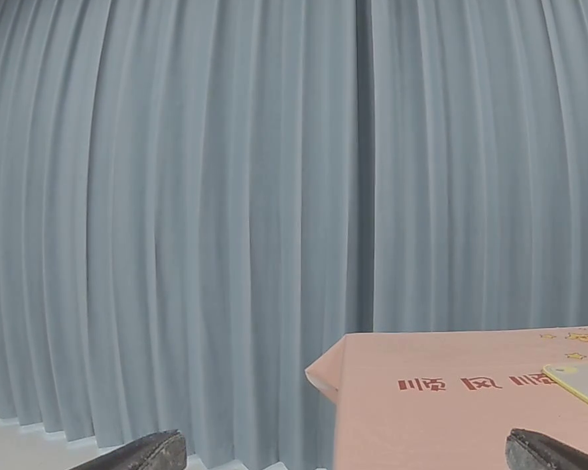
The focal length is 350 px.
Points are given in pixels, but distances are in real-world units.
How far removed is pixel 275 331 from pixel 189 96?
102.7 centimetres

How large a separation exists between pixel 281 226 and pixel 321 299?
1.026 ft

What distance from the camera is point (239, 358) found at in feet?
4.262

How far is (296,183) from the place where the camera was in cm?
127.3

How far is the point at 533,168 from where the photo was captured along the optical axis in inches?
45.82

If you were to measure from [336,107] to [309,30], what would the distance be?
37.6 centimetres

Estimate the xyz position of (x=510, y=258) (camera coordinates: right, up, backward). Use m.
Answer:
(0.820, -0.077, -1.165)

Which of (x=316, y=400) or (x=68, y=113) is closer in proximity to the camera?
(x=316, y=400)

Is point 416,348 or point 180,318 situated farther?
point 180,318

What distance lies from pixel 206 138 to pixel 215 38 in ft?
1.500

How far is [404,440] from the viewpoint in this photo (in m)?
0.290

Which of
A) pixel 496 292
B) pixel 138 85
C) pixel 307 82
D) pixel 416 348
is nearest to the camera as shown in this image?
pixel 416 348

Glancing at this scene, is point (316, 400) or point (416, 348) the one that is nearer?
point (416, 348)

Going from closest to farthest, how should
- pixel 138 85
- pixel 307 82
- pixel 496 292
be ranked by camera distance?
pixel 496 292
pixel 307 82
pixel 138 85

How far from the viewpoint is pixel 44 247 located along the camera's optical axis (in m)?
1.442

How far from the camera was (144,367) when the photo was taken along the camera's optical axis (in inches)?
53.89

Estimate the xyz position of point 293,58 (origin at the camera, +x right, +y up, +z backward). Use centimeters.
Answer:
(-1.5, 71.1, -132.5)

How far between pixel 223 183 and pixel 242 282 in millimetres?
399

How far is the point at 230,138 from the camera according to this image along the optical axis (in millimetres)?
1369

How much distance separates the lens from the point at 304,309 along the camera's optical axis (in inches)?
49.78

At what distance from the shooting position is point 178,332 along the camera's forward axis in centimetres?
136.0

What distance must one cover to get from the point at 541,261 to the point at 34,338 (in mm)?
2278

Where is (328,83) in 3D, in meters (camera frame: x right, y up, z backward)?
(0.126, 0.592, -1.304)
